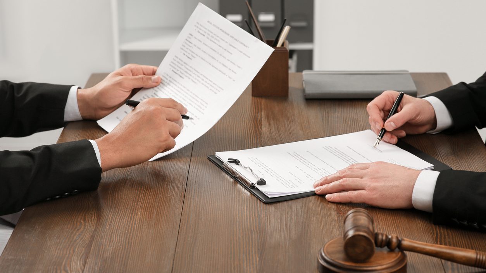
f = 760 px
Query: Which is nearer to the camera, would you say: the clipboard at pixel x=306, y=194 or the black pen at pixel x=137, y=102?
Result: clipboard
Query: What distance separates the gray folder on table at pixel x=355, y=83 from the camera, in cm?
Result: 151.5
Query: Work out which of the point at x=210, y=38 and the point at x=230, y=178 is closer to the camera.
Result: point at x=230, y=178
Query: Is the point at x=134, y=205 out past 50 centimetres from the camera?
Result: yes
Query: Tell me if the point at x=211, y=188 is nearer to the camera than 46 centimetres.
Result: no
